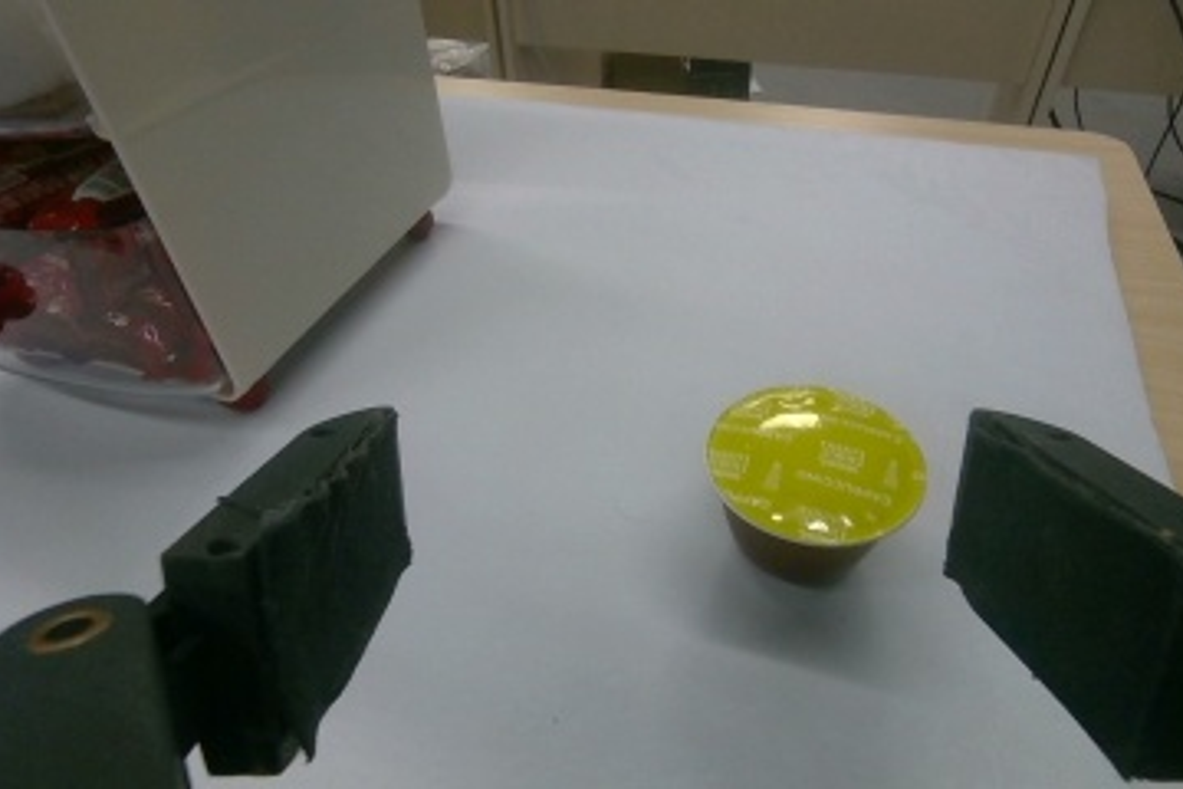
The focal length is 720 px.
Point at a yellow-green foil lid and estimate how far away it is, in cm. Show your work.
Position in the image: (816, 481)
Edges: (711, 466), (925, 466)
Apparent span = 925 - 711 = 214 px
Actual span ≈ 5.1 cm
Distance from the camera = focal length · actual span / apparent span = 720 · 5.1 / 214 = 17.2 cm
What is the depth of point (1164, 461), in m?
0.226
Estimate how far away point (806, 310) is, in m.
0.284
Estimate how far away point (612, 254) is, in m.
0.318
